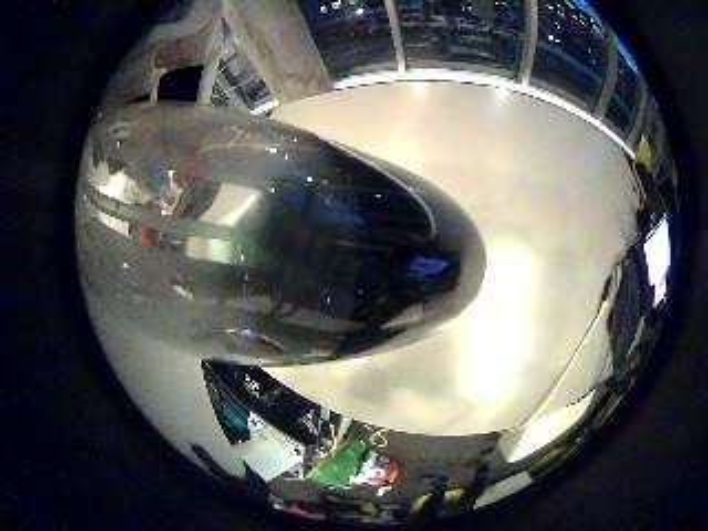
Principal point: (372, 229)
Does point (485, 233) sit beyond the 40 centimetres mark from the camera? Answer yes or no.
no
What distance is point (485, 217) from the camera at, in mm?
281 millimetres
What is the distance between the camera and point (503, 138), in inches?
13.8 inches
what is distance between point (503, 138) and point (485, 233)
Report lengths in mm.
300 millimetres
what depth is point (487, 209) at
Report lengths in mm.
287 millimetres
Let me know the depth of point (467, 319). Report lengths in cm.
21.8 centimetres
